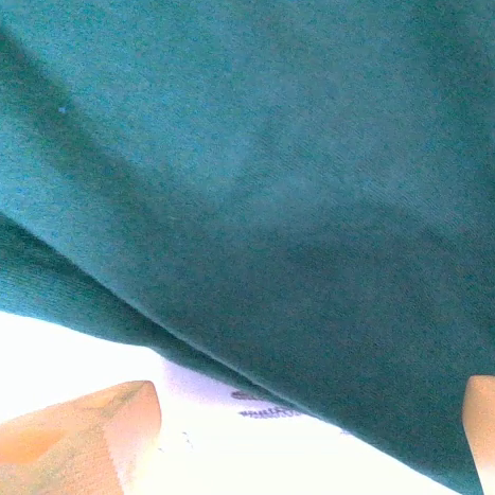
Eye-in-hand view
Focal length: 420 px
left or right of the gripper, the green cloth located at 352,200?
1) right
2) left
1) right

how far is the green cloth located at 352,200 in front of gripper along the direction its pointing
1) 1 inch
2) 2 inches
1) 1 inch

